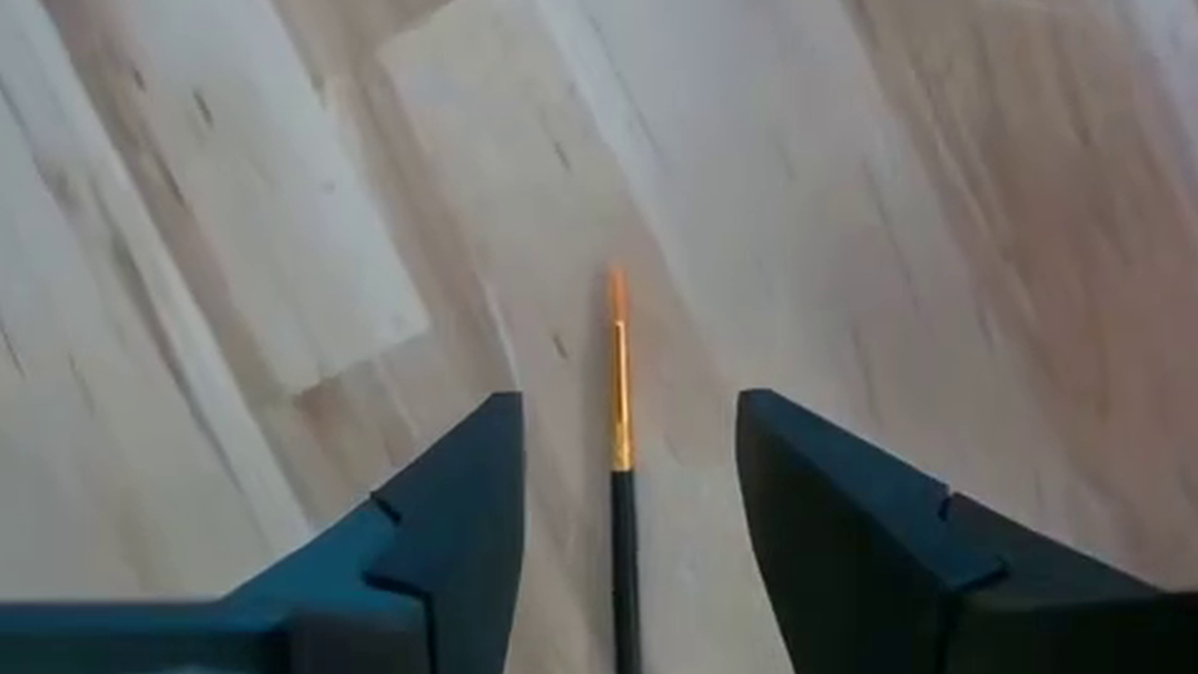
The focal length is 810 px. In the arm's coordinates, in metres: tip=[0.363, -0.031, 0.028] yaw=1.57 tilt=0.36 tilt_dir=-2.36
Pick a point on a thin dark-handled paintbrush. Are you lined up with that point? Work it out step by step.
Thin dark-handled paintbrush: at (620, 367)
Spot straight below the gripper: (680, 364)
Error right in the image ≈ -0.010 m
Error up in the image ≈ -0.001 m
Image right, in the arm's axes = (cos(yaw), sin(yaw)) = (cos(1.57), sin(1.57)) = (0.001, 1.000)
Image up, in the arm's axes = (-sin(yaw), cos(yaw)) = (-1.000, 0.001)
Move = error right * image right + error up * image up = -0.010 * (0.001, 1.000) + (-0.001) * (-1.000, 0.001) = (0.001, -0.010) m
Target = tip + move = (0.363, -0.031) + (0.001, -0.010) = (0.364, -0.041) m
Distance to move = sqrt(0.001^2 + (-0.010)^2) = 0.010 m
Lined up (within 0.02 m)? 0.010 < 0.02, so yes
